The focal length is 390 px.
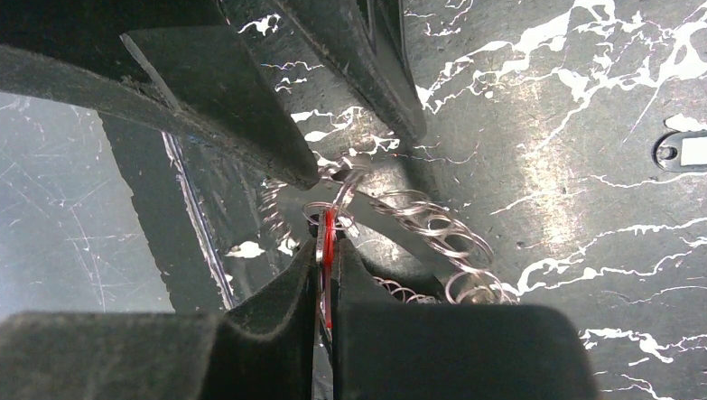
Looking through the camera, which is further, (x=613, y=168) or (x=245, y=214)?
(x=245, y=214)

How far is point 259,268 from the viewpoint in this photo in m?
0.293

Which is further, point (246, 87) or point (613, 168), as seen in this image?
point (613, 168)

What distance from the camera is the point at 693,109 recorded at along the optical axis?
20.6cm

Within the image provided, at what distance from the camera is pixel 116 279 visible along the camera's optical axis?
1.073 feet

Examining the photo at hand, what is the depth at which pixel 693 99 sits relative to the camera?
0.674 feet

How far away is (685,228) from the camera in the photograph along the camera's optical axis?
0.717 ft

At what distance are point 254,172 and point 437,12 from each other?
15.8cm

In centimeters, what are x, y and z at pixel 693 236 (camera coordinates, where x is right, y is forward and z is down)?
(18.9, 21.8, 2.0)

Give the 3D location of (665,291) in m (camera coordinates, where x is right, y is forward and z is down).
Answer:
(0.182, 0.228, 0.053)

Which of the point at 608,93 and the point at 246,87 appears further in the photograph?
the point at 608,93

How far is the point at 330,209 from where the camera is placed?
258mm

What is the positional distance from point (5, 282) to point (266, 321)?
16.99 inches

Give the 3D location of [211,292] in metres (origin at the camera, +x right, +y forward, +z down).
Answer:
(-0.111, 0.304, 0.072)

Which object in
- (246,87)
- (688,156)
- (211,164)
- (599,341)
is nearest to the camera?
(246,87)

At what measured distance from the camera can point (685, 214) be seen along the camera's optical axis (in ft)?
0.712

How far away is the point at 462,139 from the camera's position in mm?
237

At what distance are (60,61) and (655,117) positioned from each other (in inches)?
10.25

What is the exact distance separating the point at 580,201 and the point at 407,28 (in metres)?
0.143

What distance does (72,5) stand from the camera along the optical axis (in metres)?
0.091

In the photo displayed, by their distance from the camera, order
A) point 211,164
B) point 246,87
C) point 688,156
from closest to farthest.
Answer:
point 246,87 → point 688,156 → point 211,164

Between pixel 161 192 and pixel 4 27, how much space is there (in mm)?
235

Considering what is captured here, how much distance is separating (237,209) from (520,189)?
7.59 inches
